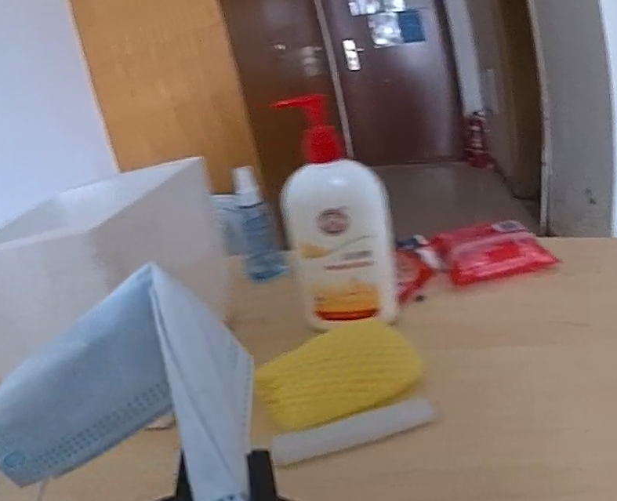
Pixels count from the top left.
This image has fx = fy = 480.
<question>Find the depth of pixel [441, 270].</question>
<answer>about 47.8 cm</answer>
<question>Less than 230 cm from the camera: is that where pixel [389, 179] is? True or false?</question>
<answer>false</answer>
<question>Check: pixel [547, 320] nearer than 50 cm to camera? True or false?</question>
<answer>true</answer>
